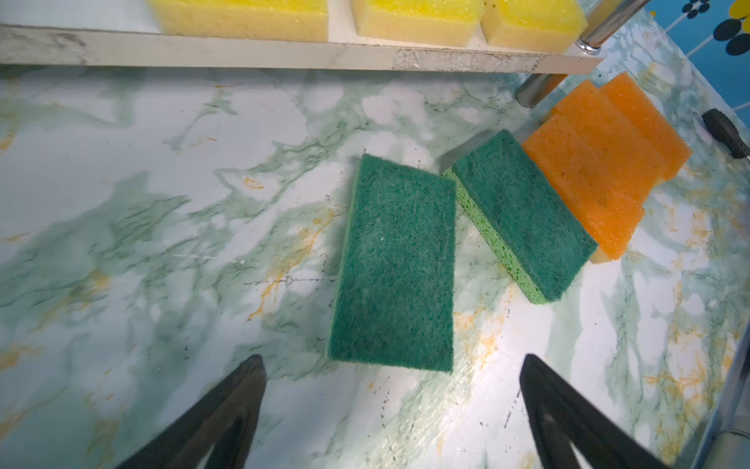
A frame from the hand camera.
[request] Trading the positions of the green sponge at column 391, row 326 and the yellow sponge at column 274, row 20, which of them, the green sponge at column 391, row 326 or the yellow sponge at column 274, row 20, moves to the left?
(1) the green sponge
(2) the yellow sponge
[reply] 1
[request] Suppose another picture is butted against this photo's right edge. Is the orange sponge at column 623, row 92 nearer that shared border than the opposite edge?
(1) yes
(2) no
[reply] 1
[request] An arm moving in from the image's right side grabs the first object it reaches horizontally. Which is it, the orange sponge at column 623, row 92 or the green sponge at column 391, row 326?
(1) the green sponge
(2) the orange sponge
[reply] 2
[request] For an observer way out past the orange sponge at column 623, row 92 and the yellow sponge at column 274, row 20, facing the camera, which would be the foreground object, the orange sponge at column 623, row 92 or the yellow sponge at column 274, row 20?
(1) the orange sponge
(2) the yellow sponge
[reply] 1
